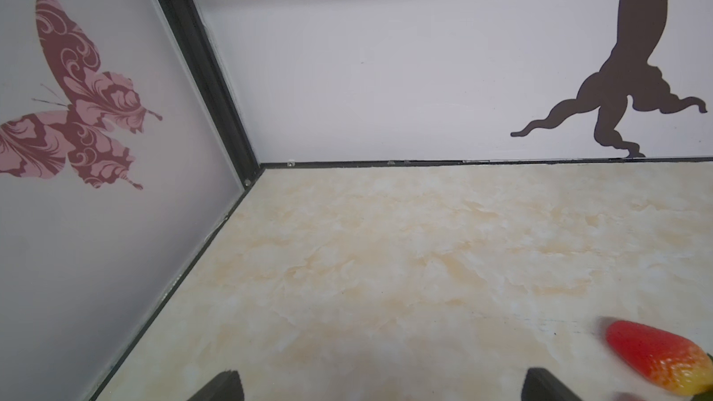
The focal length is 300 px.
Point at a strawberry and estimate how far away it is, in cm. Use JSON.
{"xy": [672, 362], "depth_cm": 20.3}
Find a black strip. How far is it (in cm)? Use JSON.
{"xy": [177, 15], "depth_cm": 40.8}
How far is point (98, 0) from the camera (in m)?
0.318
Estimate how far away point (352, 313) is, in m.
0.287
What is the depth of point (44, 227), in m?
0.265
